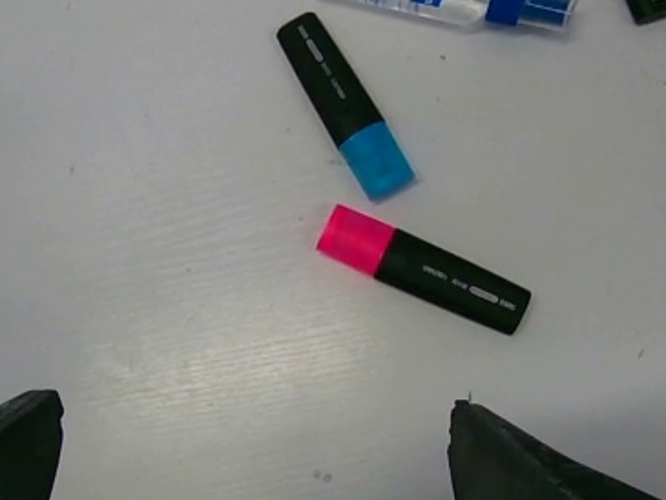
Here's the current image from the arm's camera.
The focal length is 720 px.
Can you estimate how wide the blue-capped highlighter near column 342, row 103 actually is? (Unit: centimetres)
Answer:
About 2.5 centimetres across.
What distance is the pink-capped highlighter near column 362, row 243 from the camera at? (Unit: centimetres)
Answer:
Somewhere near 34.9 centimetres.
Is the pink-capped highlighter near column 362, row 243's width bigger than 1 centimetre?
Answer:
Yes.
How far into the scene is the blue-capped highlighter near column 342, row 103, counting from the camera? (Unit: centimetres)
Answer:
That's 35.9 centimetres.
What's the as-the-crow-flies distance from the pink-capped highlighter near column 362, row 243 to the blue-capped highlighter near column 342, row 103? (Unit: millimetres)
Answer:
Just about 73 millimetres.
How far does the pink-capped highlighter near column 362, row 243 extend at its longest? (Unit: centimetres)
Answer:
I'd say 10.4 centimetres.
